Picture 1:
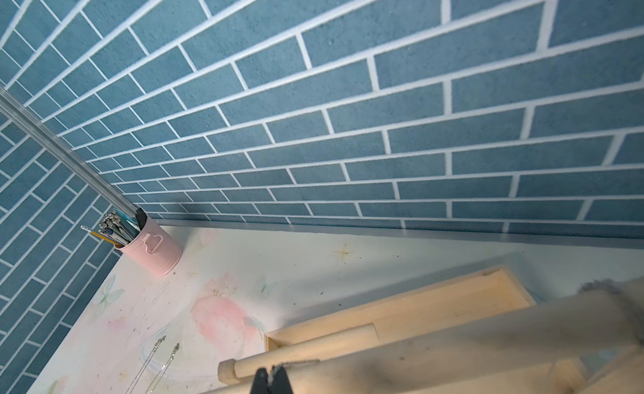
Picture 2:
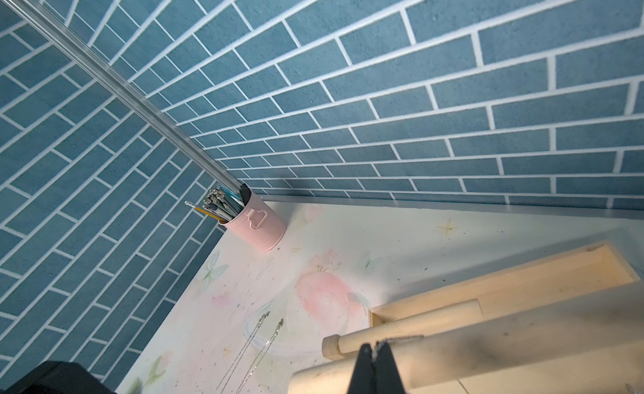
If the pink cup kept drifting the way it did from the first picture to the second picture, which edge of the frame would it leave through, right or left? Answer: Right
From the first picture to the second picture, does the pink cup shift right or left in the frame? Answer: Right
